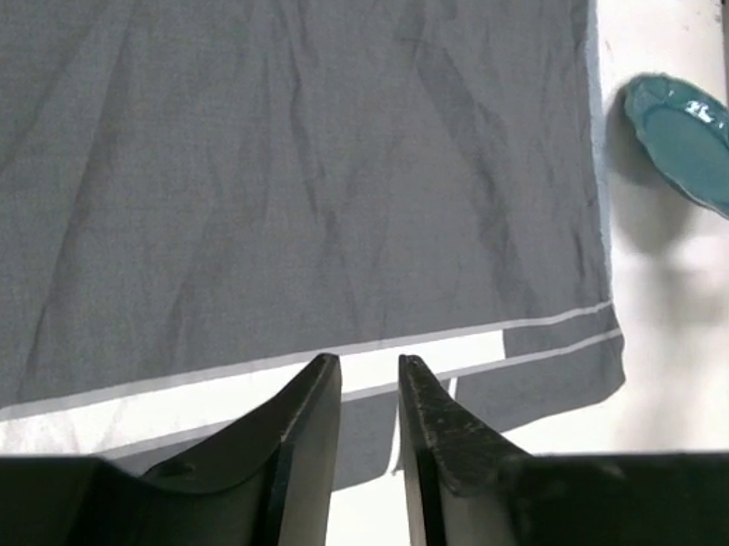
If you measured from the camera, would pixel (306, 135) or pixel (507, 167) be closer?
(A) pixel (507, 167) (B) pixel (306, 135)
B
